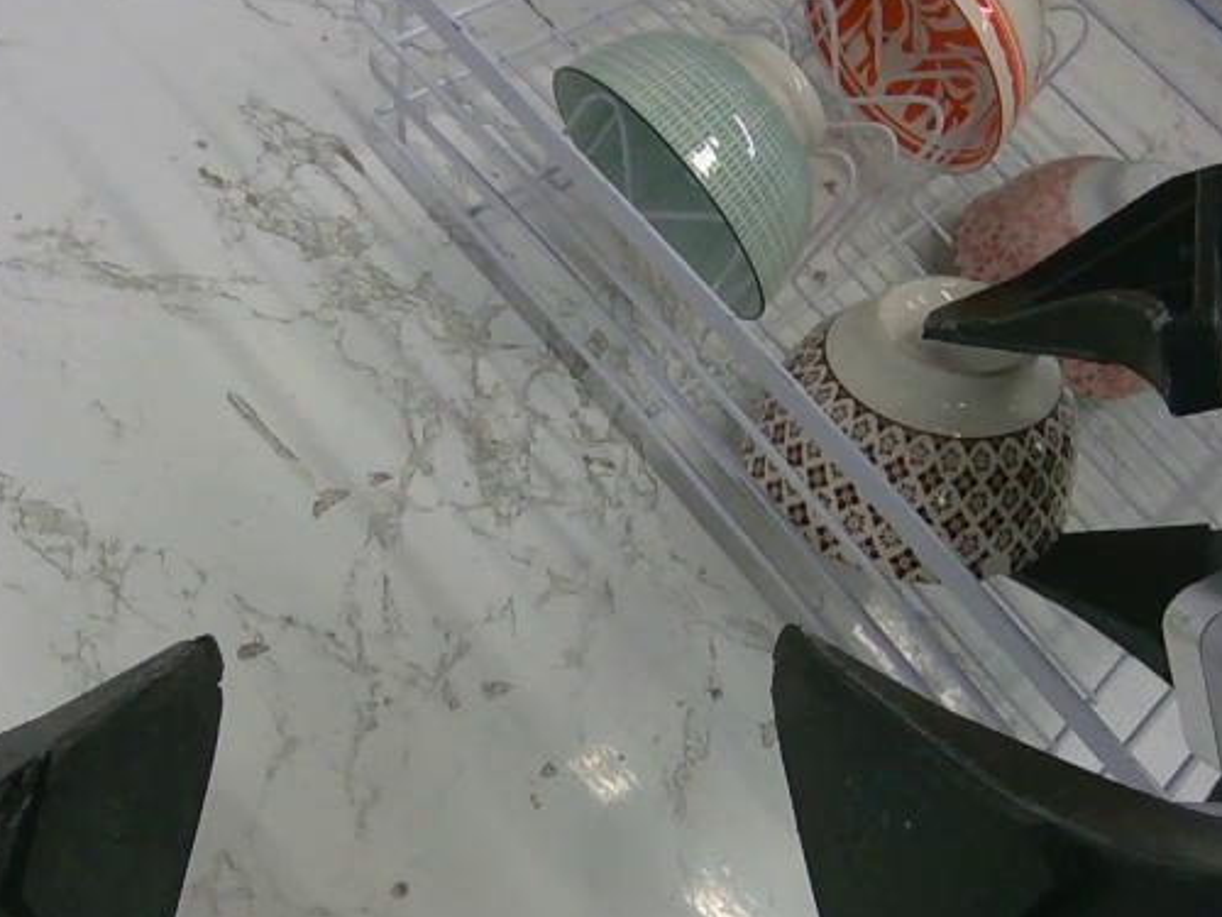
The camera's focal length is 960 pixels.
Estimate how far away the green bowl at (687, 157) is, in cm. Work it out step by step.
Real span ≈ 8.7 cm
Edges: (624, 39), (807, 235)
Span in pixels = √((807 - 624)² + (235 - 39)²) = 268 px
Distance from the camera = focal length × real span / span in pixels = 960 × 8.7 / 268 = 31.2 cm
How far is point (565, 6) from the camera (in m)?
0.47
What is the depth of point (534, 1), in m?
0.47
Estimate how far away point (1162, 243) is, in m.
0.24
